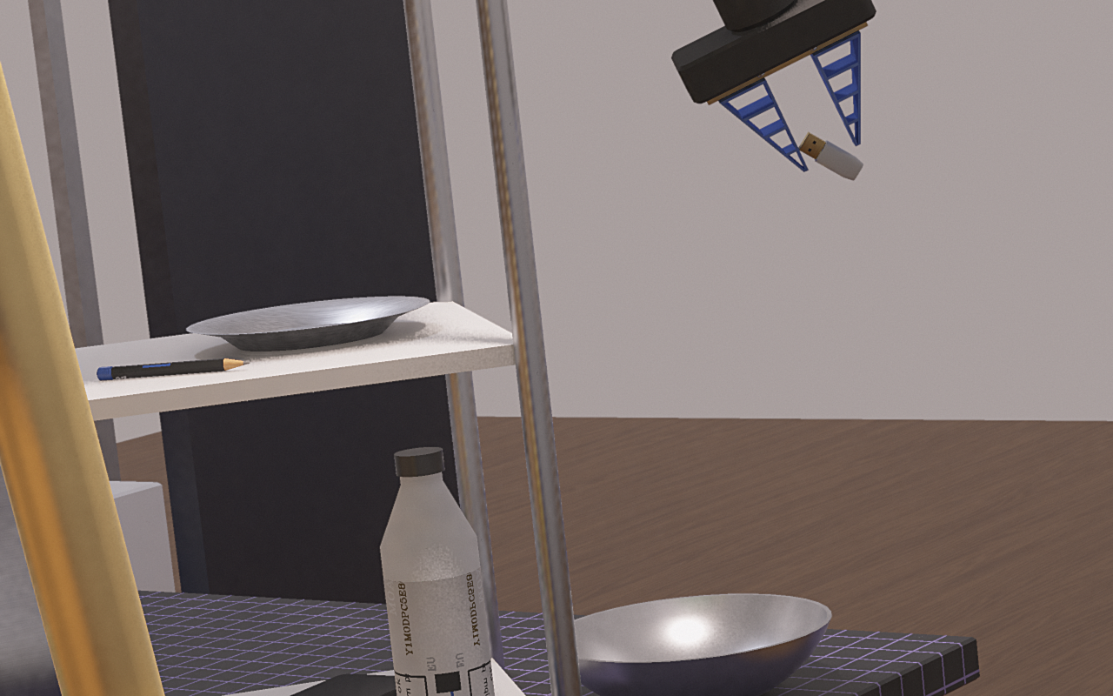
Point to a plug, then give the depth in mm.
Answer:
(831,157), 1840 mm

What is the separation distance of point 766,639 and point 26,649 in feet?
1.75

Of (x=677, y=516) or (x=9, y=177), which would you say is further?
(x=677, y=516)

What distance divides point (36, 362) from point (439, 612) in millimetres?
434

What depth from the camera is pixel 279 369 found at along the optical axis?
1855 millimetres

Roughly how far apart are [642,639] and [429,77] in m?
0.41

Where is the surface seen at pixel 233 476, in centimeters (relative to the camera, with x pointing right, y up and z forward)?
(-42.9, -17.0, 410.6)

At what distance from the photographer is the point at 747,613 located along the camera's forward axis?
2.11 m

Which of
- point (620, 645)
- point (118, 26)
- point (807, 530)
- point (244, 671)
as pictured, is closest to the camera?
point (620, 645)

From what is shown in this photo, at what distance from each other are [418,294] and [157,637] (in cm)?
202.8

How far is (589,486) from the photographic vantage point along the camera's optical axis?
257.34 inches

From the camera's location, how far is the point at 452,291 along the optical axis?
6.972 ft

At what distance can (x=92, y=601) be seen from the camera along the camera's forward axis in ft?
5.09

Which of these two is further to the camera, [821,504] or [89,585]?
[821,504]

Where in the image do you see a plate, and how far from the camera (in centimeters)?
[309,317], 204.2 centimeters

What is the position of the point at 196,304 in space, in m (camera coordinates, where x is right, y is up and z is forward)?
(-0.473, 0.058, 4.053)

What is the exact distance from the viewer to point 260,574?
4146 millimetres

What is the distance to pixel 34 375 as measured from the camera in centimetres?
152.7

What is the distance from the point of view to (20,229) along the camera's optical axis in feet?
4.98
